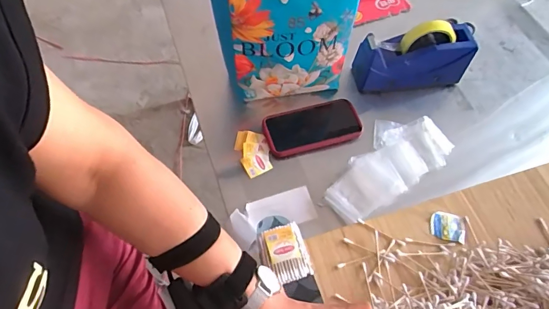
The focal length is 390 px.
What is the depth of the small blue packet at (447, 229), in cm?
56.0
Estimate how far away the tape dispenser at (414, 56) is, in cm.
71.5
